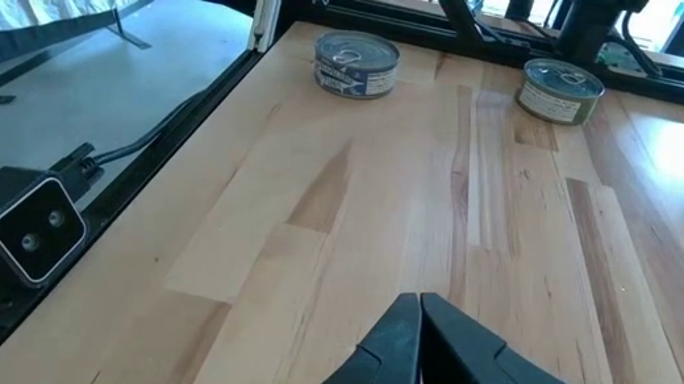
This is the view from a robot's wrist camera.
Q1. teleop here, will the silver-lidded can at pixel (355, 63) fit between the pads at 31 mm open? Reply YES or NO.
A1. NO

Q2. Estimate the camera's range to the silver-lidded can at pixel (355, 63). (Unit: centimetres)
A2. Roughly 40.2 cm.

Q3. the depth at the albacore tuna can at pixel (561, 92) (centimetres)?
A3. 43.1 cm from the camera.

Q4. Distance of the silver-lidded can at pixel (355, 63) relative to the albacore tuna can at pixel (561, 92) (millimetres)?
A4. roughly 209 mm

